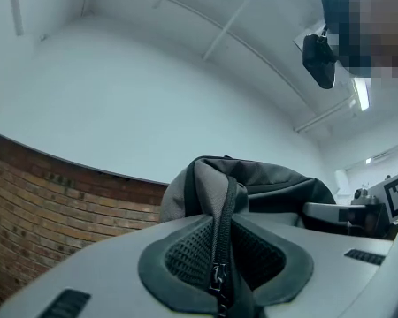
pixel (237, 244) camera depth - 9.3 cm.
nearest pick (pixel (270, 160), pixel (108, 198)) - Pixel (108, 198).
Distance (pixel (108, 198), pixel (248, 145)) - 128.4 cm.
viewer distance to pixel (147, 37) - 109.1 cm.
range to pixel (248, 145) - 132.8 cm.
